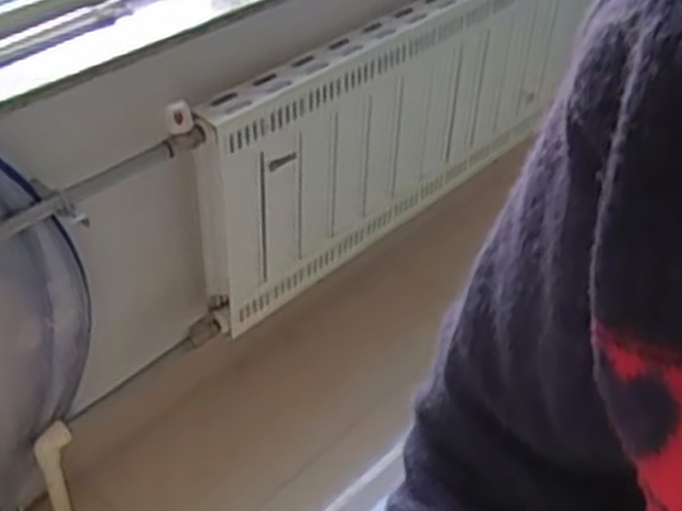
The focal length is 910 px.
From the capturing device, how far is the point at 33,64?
103.5 centimetres

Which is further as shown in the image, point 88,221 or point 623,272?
point 88,221

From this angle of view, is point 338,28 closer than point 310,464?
Yes

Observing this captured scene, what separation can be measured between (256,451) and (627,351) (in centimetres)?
163.4

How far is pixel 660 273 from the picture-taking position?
234 millimetres

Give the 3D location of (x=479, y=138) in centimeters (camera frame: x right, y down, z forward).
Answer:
(29.4, -24.8, 191.0)

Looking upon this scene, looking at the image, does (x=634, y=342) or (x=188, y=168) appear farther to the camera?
(x=188, y=168)

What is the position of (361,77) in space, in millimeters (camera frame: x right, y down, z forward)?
(33, -289, 1469)

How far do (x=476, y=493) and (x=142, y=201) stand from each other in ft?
3.09

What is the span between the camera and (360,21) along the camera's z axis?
4.916 ft

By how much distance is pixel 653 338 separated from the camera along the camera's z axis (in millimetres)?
239

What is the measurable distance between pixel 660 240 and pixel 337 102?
1251 millimetres

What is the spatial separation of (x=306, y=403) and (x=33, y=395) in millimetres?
645

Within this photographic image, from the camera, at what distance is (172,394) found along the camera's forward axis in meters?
1.68

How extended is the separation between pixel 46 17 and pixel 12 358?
0.48 meters

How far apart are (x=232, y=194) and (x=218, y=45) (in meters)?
0.25

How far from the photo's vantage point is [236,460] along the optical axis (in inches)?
70.63

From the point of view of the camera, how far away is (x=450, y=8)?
159.0 centimetres

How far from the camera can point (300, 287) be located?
1725mm

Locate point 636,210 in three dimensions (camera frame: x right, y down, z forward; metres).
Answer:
(0.078, -0.012, 0.236)

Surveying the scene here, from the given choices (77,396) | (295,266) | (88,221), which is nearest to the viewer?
(88,221)

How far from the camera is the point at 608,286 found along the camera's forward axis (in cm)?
24.6

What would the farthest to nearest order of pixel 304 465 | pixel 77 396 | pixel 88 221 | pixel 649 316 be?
pixel 304 465, pixel 77 396, pixel 88 221, pixel 649 316
